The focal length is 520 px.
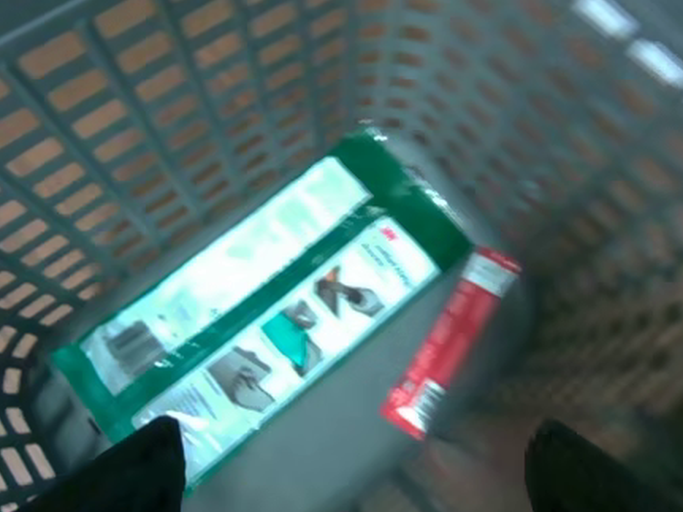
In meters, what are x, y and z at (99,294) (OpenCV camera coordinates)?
(-0.179, 0.028, 0.382)

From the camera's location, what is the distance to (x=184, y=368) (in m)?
0.37

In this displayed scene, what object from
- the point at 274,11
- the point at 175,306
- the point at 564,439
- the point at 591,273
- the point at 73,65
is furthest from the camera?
the point at 175,306

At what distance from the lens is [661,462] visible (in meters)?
0.17

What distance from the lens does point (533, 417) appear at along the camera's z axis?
27.6 centimetres

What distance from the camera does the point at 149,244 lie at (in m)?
0.38

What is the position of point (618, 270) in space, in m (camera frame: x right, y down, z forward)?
(0.166, 0.009, 0.303)

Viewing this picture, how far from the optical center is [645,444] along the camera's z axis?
0.18 meters

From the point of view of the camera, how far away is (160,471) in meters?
0.09

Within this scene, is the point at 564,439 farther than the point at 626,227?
No

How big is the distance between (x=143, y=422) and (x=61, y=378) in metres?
0.07

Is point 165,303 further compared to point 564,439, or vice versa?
point 165,303

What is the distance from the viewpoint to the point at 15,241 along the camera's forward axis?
290 mm

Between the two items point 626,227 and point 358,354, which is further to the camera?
point 358,354

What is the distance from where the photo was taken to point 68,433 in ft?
1.20

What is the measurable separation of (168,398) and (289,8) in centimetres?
26.7

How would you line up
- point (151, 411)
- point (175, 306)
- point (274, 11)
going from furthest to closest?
point (175, 306) > point (151, 411) > point (274, 11)

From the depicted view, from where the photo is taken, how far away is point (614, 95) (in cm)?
25.8

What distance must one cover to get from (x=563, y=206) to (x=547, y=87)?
0.08 meters

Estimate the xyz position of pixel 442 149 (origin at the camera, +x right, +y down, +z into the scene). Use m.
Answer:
(0.081, -0.085, 0.411)

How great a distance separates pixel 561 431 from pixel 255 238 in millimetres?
340

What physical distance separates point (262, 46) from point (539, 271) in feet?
0.83

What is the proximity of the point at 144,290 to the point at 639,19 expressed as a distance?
1.155 ft
